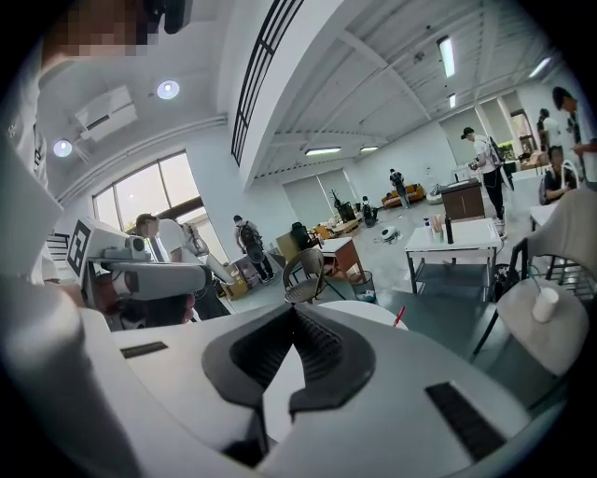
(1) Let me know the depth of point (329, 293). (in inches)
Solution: about 70.2 in
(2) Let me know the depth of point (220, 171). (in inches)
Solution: about 148.7 in
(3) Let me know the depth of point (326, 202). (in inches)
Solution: about 215.0 in
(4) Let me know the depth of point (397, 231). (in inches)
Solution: about 119.3 in
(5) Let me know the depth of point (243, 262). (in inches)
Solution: about 132.9 in
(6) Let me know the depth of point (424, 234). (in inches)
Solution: about 37.8 in
